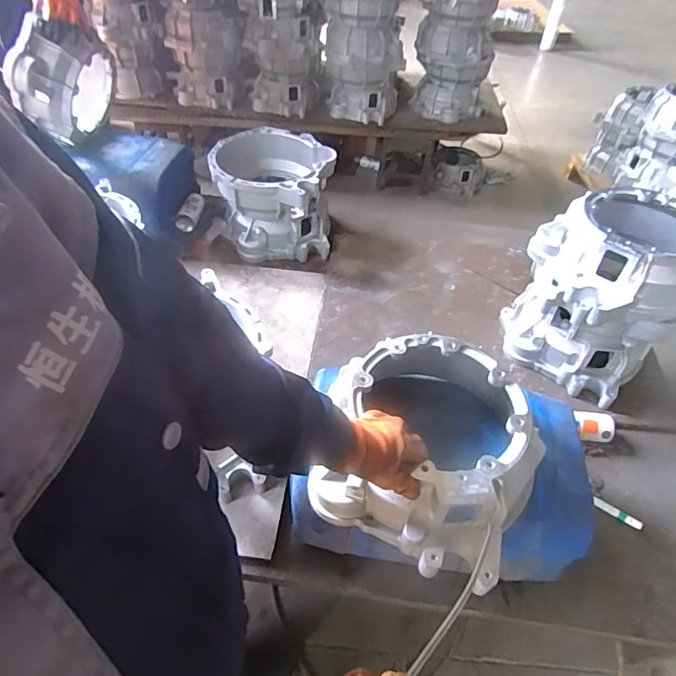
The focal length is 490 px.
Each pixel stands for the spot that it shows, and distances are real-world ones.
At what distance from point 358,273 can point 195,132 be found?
1575 millimetres

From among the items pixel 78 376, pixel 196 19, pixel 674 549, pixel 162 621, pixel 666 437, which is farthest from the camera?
pixel 196 19

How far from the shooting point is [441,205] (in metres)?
2.69

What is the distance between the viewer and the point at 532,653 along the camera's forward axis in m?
1.20

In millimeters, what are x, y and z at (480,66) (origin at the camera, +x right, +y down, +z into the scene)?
(651, -1246, 2228)

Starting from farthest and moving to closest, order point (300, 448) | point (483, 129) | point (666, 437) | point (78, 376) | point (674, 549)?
point (483, 129) → point (666, 437) → point (674, 549) → point (300, 448) → point (78, 376)

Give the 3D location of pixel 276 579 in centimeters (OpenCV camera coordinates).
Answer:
(-11.0, 42.9, 86.4)

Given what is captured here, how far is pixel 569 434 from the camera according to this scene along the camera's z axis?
2.635ft

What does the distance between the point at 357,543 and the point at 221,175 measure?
984mm

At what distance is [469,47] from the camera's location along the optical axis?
84.89 inches

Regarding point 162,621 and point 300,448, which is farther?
point 300,448

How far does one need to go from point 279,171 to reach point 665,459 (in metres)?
1.30

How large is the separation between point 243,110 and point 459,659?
2.41 meters

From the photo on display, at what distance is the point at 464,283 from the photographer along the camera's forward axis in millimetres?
1427

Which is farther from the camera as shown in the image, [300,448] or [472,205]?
[472,205]

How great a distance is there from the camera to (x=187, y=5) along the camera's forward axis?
2075 mm

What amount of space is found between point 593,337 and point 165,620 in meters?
1.08

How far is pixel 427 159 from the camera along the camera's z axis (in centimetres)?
258.6

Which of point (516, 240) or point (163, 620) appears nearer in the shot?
point (163, 620)

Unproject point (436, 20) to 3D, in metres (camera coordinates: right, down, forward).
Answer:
(0.433, -1.395, 2.133)

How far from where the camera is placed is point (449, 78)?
2.26 metres

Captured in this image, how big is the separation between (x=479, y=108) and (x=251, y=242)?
1.64 metres

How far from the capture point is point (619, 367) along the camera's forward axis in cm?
113.6
